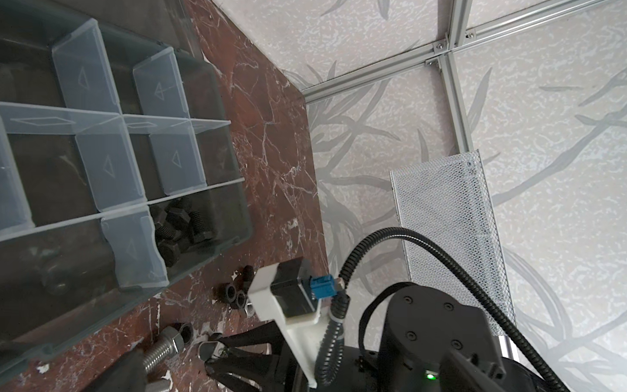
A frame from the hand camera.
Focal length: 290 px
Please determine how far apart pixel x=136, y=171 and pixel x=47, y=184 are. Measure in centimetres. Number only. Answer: 6.3
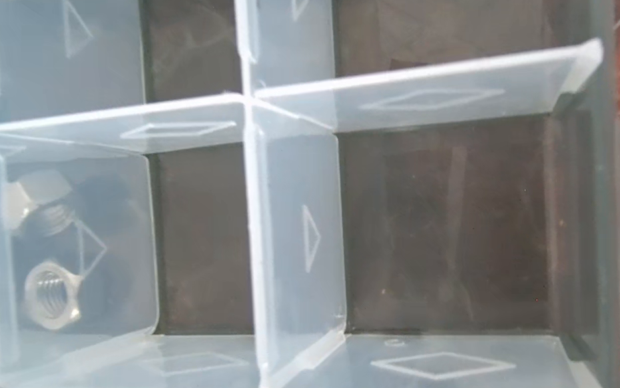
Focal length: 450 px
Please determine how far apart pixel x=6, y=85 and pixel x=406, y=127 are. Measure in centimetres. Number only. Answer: 10.7
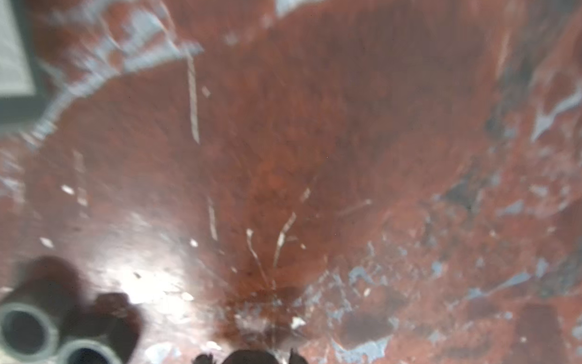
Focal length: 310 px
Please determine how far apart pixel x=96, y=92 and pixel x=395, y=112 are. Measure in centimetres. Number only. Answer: 8.3
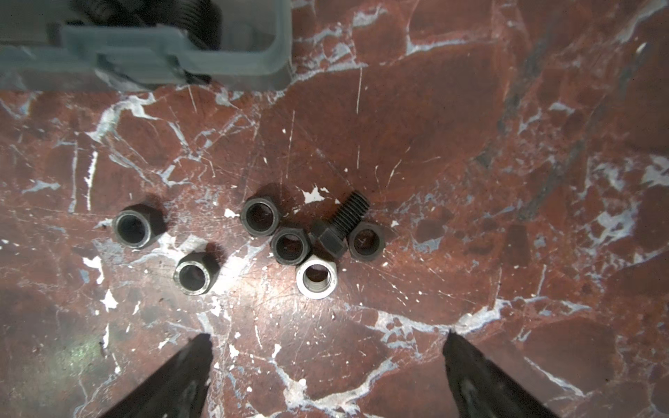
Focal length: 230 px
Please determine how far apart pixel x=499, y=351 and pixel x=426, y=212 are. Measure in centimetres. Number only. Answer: 10.8
